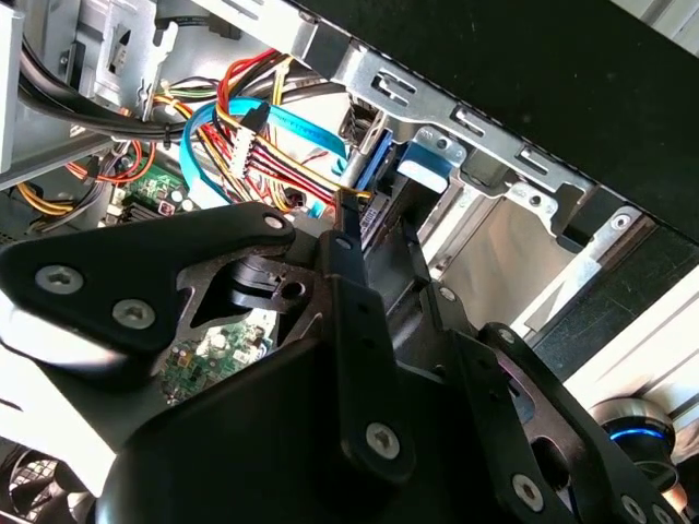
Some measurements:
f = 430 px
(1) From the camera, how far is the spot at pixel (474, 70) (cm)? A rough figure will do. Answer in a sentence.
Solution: The camera is separated from the spot at pixel (474, 70) by 11 centimetres.
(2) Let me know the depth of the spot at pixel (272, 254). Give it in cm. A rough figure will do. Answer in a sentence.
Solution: From the viewpoint of this photo, the spot at pixel (272, 254) is 11 centimetres away.
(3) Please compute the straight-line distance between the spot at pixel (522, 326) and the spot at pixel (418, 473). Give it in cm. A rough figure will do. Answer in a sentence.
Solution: The actual distance between the spot at pixel (522, 326) and the spot at pixel (418, 473) is close to 10 centimetres.
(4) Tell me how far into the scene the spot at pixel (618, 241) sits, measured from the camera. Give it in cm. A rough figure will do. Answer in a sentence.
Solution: The camera is separated from the spot at pixel (618, 241) by 13 centimetres.
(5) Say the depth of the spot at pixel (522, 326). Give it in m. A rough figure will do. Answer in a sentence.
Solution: Relative to the camera, the spot at pixel (522, 326) sits at a depth of 0.15 metres.
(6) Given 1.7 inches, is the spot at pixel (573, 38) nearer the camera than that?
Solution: no
